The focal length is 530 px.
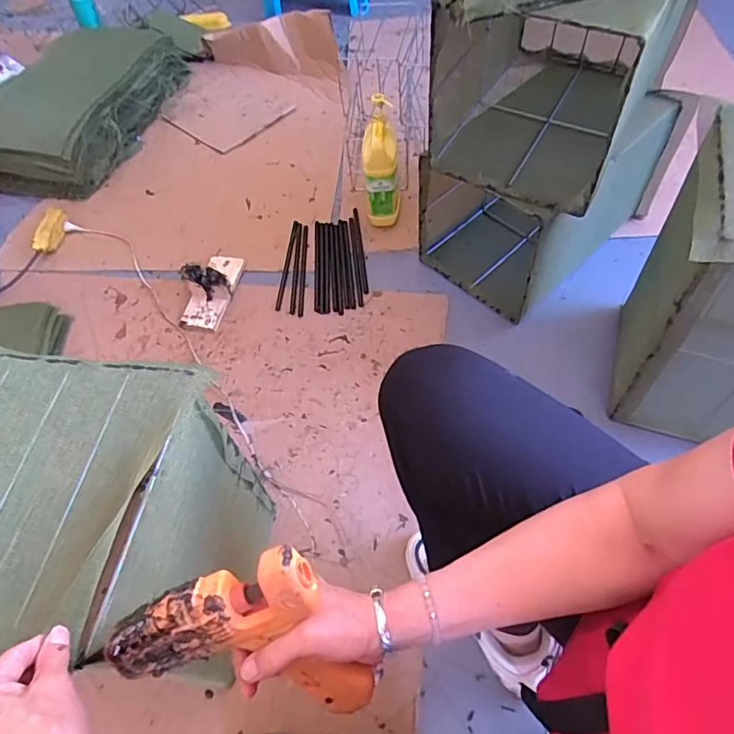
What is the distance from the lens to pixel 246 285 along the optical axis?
1158 mm

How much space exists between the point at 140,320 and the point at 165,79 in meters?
0.817

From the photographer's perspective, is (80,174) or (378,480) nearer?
(378,480)

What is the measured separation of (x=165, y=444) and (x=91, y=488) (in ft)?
0.245

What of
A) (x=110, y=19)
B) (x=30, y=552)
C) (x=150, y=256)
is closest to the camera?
(x=30, y=552)

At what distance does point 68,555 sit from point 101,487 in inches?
2.39

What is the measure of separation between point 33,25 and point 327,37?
1.146 metres

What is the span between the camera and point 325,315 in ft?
3.577

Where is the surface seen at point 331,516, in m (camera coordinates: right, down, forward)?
(-0.058, 0.243, 0.859)

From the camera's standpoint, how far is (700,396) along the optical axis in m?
0.787

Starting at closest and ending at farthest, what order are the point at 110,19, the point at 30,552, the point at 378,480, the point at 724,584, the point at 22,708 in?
the point at 724,584 < the point at 22,708 < the point at 30,552 < the point at 378,480 < the point at 110,19

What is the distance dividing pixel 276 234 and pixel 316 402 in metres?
0.464

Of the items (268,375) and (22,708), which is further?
(268,375)

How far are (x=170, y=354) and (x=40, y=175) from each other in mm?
698

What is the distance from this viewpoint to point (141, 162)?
1.414 metres

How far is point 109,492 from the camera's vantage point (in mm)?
479

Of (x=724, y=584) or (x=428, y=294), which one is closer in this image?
(x=724, y=584)

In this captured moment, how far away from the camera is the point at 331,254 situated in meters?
1.179

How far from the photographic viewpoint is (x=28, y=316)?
3.455 feet

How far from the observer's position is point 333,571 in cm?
81.2

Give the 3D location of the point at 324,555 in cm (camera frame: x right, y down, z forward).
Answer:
(-6.6, 29.4, 82.5)

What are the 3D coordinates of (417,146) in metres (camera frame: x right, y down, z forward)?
(0.129, -0.567, 1.357)

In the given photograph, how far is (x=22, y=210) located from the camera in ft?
4.388
